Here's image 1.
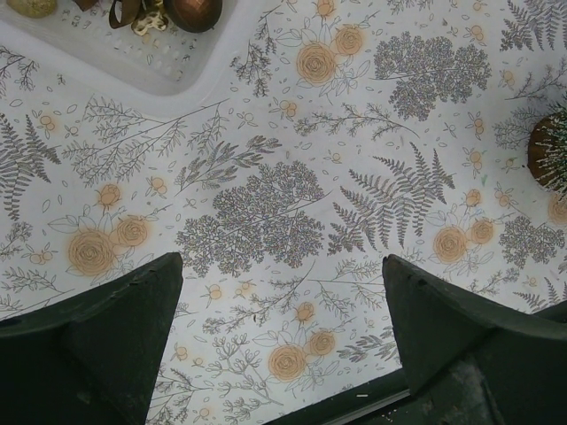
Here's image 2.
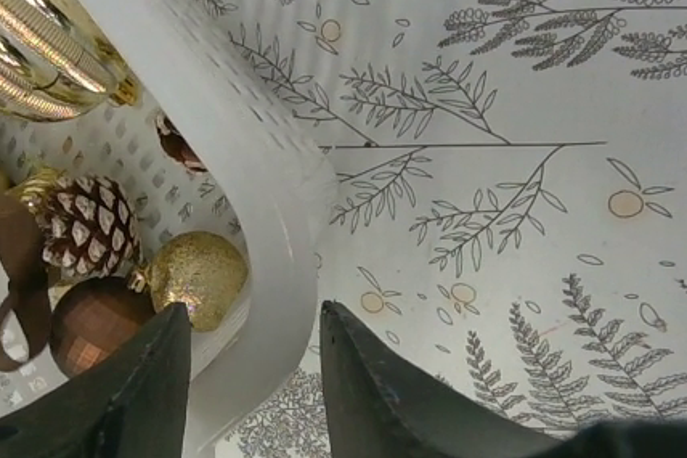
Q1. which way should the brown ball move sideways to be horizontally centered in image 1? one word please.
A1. right

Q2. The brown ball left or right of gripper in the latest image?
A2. left

